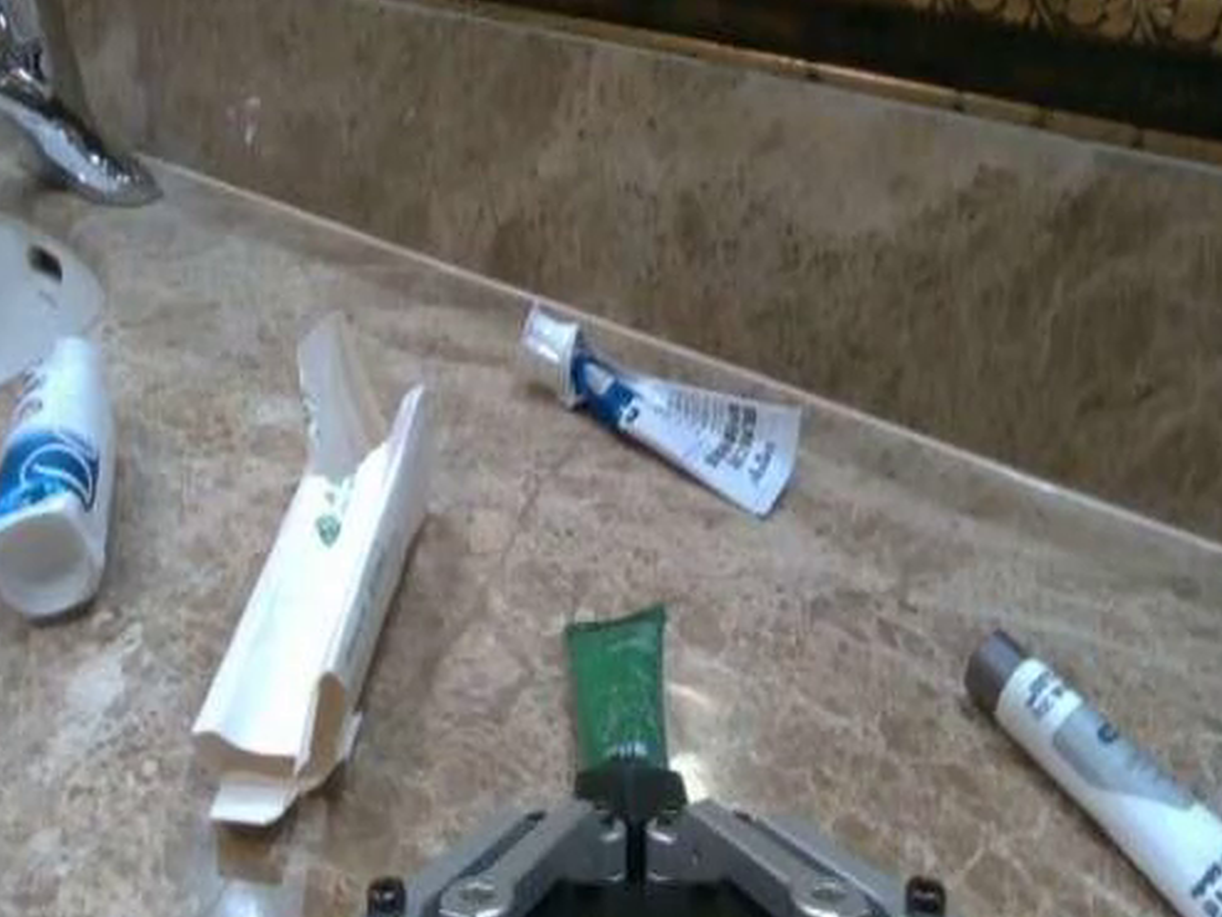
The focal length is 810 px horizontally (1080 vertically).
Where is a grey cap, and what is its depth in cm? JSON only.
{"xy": [992, 662], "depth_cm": 27.8}
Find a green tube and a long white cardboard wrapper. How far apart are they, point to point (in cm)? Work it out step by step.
Green tube: at (613, 655), depth ≈ 28.8 cm
Long white cardboard wrapper: at (276, 722), depth ≈ 24.2 cm
Difference in the image plane ≈ 10.4 cm
Depth difference = 28.8 − 24.2 = 4.6 cm
Straight-line distance = √(difference in the image plane² + depth difference²) = √(10.4² + 4.6²) = 11.4 cm
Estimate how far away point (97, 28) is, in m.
0.63
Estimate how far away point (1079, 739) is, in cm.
25.5
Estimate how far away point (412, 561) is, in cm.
32.5
